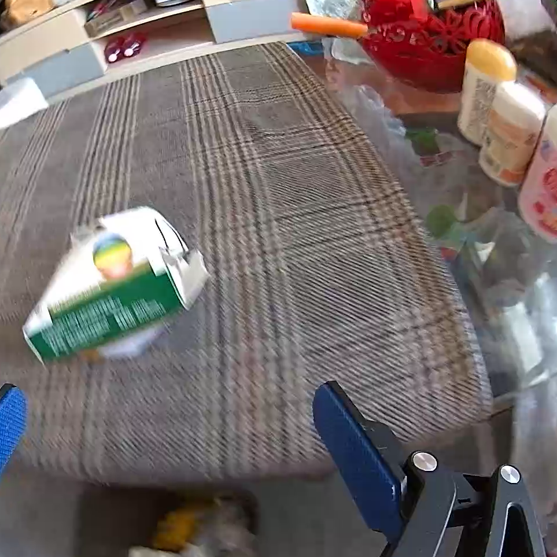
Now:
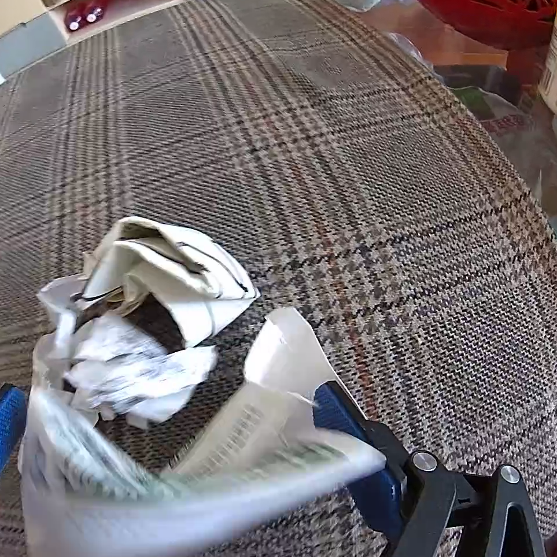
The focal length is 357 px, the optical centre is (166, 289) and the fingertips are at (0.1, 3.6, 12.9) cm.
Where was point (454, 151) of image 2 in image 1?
[345, 167]
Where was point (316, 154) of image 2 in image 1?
[244, 171]
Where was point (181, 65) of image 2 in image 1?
[177, 109]
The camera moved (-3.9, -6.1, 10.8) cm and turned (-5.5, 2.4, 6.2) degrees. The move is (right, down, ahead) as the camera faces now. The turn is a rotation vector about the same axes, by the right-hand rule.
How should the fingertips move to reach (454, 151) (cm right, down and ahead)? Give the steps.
In image 1: (345, 167)
Lens distortion: too large to triangulate
Estimated depth ≈ 14.1 cm
Right of the camera ≈ 16.3 cm
Down from the camera ≈ -7.8 cm
From the fingertips = (right, down, depth) − fingertips = (16.3, -7.8, 14.1) − (0.1, 3.6, 12.9) = (16.2, -11.4, 1.2) cm
Between the fingers? no
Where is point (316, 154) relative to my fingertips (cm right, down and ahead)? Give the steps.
In image 1: (244, 171)
Lens distortion: too large to triangulate
Estimated depth ≈ 17.1 cm
Right of the camera ≈ 8.1 cm
Down from the camera ≈ -7.3 cm
From the fingertips = (right, down, depth) − fingertips = (8.1, -7.3, 17.1) − (0.1, 3.6, 12.9) = (8.0, -10.9, 4.2) cm
Between the fingers? no
